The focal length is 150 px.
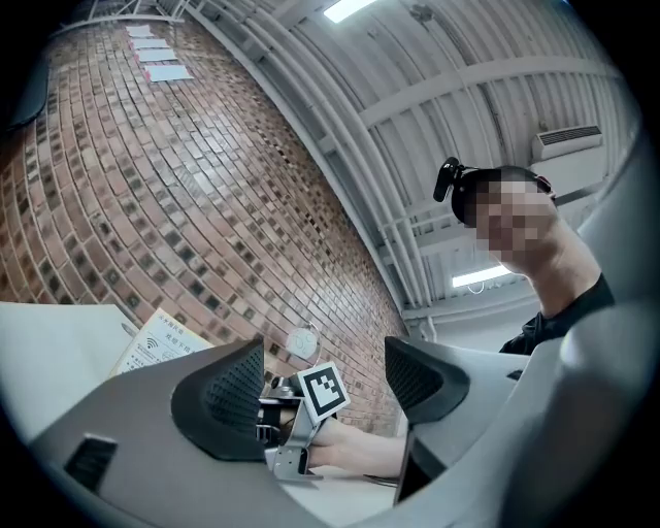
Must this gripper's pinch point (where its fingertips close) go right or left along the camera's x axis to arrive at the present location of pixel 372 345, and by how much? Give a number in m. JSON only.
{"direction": "right", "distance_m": 0.461}

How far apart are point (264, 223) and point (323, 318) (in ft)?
2.132

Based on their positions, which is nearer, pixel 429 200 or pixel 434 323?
pixel 429 200

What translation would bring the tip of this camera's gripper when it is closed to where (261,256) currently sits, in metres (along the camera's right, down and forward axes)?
(-0.308, -0.068, 0.592)

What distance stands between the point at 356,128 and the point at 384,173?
525 millimetres

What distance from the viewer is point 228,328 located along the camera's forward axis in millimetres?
507

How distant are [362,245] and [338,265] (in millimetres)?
618

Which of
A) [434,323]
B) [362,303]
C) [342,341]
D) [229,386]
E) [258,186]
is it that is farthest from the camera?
[434,323]

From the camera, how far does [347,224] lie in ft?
5.011

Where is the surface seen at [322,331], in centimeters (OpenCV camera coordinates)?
(-1.8, 44.1, 89.9)

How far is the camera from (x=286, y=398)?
0.139m

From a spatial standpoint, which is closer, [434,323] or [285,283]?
[285,283]

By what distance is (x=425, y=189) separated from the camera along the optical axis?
5.379 feet

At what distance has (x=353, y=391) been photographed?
98.5 cm

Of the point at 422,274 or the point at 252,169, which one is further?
the point at 422,274

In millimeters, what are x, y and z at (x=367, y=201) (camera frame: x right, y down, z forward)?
(450, -615, 1570)

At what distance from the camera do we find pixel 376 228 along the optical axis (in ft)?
7.307

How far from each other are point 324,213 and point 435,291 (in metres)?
2.689

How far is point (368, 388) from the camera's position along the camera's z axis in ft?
3.838

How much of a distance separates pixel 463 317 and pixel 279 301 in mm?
3005

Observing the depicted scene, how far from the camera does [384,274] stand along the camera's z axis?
6.851 ft

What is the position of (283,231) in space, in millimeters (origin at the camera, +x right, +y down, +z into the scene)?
(-235, -155, 845)

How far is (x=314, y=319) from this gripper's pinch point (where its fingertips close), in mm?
820

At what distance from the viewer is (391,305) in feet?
6.940

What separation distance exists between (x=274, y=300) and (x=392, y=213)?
1.581 meters

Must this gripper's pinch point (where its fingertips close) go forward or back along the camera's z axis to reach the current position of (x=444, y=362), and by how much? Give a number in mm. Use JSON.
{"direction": "back", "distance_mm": 64}

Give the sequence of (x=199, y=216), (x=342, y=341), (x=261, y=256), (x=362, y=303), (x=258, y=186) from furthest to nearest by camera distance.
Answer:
1. (x=362, y=303)
2. (x=342, y=341)
3. (x=258, y=186)
4. (x=261, y=256)
5. (x=199, y=216)
